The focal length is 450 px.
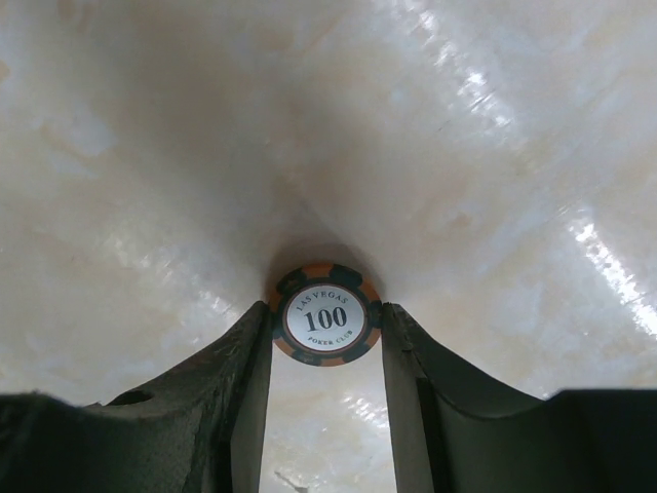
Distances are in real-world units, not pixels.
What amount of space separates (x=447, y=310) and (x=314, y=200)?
0.064 meters

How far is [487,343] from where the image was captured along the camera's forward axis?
0.549 ft

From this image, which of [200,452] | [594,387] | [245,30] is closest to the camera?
[200,452]

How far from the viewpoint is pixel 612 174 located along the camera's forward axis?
0.137 meters

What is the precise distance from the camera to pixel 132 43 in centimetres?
11.6

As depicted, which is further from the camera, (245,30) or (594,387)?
(594,387)

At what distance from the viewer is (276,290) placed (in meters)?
0.148

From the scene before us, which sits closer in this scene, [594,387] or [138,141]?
[138,141]

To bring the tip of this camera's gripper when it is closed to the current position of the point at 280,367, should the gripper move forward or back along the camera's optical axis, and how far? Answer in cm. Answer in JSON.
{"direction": "forward", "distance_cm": 2.0}

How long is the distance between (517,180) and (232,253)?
9.4 centimetres

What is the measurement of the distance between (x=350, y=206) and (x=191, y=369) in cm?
7.1

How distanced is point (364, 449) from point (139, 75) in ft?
0.548

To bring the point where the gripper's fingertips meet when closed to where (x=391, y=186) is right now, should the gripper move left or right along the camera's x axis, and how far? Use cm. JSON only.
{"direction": "right", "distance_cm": 1.8}

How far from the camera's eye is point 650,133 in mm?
131

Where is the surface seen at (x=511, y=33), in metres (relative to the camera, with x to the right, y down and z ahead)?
(0.049, -0.057, 0.117)

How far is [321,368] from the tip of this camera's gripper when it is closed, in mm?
33

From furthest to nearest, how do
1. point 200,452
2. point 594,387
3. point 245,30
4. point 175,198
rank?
point 594,387 > point 175,198 > point 245,30 > point 200,452

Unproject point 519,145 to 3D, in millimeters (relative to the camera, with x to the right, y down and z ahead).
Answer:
(58, -31, 132)

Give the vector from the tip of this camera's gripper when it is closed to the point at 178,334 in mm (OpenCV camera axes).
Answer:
(-55, 10, 11)

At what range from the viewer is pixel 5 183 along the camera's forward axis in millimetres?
132

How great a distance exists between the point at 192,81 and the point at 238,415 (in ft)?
0.286

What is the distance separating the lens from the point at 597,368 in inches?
6.94

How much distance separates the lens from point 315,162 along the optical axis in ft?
0.435

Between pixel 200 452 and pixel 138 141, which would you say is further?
pixel 138 141

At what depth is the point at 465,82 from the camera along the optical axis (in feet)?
0.403

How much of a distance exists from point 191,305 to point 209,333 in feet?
0.043

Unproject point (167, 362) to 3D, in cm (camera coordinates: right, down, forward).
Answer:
(-5.9, 4.3, 16.6)
